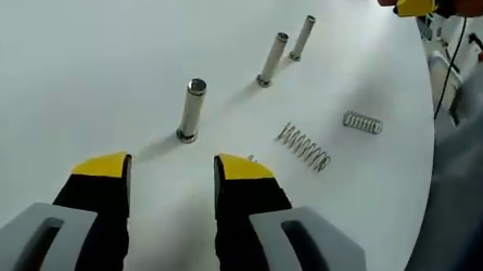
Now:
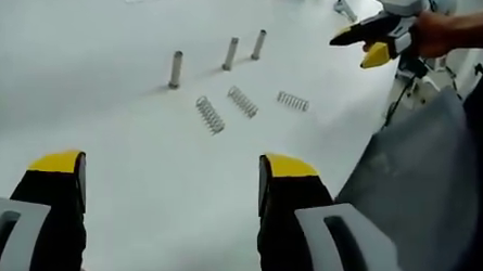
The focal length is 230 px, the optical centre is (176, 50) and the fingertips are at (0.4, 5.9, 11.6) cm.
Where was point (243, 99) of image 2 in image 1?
[304, 142]
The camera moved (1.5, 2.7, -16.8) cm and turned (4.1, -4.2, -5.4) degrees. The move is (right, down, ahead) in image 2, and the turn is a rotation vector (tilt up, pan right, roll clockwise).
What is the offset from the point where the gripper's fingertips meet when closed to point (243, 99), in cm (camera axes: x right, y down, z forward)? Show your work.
Same point in image 1: (304, 142)
Lens distortion: too large to triangulate
Depth by eye ~ 32.2 cm
Right of the camera ~ 9.9 cm
Down from the camera ~ 7.1 cm
From the fingertips = (right, down, depth) - fingertips = (9.9, 7.1, 32.2) - (0.4, 5.9, 11.6) = (9.5, 1.2, 20.6) cm
If I closed now, would that point be between the fingertips? no
